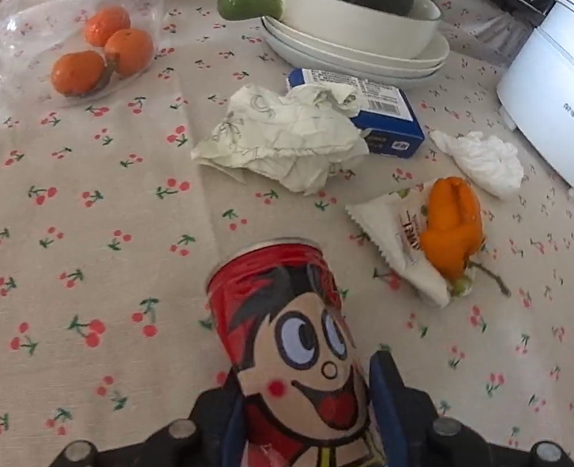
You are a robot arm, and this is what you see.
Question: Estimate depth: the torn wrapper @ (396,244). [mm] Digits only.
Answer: 190

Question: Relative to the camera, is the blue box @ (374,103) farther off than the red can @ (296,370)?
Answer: Yes

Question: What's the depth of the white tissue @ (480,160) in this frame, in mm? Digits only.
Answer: 230

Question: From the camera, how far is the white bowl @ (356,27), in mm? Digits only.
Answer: 224

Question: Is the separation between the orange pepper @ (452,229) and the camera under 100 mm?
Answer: No

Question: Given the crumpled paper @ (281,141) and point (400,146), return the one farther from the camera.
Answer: point (400,146)

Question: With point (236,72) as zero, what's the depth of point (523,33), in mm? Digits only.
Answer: 149

